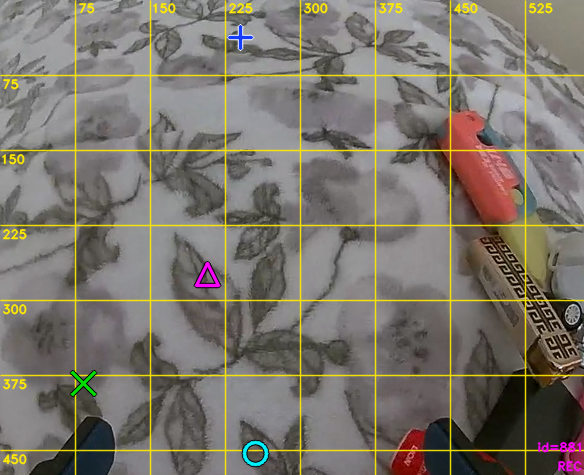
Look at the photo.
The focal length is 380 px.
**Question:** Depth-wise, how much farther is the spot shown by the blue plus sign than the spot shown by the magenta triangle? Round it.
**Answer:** 8 cm

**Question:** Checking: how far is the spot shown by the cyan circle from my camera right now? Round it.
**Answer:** 13 cm

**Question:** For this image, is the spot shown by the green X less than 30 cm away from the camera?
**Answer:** yes

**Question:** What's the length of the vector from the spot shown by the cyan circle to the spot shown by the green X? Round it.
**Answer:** 8 cm

